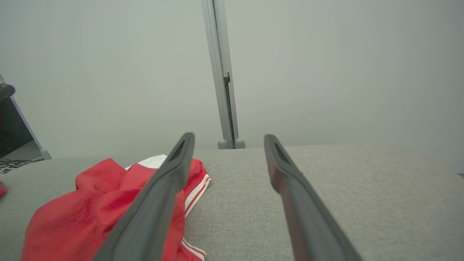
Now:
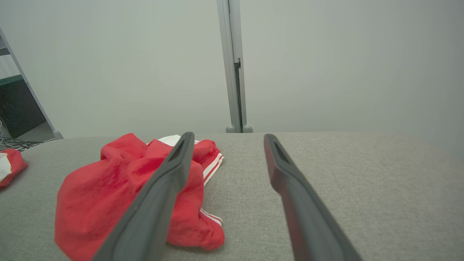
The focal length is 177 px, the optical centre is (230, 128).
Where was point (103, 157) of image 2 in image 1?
[77, 187]
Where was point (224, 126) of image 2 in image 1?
[216, 141]
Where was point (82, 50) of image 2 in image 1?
[69, 68]
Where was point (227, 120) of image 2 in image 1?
[219, 134]
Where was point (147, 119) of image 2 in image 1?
[137, 135]
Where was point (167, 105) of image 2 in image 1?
[157, 121]
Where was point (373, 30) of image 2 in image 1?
[359, 42]
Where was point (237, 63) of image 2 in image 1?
[227, 77]
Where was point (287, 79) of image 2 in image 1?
[276, 93]
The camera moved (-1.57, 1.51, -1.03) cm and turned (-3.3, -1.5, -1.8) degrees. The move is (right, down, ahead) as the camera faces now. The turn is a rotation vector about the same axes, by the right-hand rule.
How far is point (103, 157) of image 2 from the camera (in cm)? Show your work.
Match in image 1: (77, 187)
Lens distortion: too large to triangulate
Depth ≈ 22.0 cm
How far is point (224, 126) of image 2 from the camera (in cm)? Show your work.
Match in image 1: (216, 141)
Lens distortion: small
Corrected for the turn = (216, 141) rotated by (3.3, 1.5, 1.8) degrees = (220, 130)
Shift in x = 220 - 224 = -4 px, too small to triangulate
Depth ≈ 73.5 cm
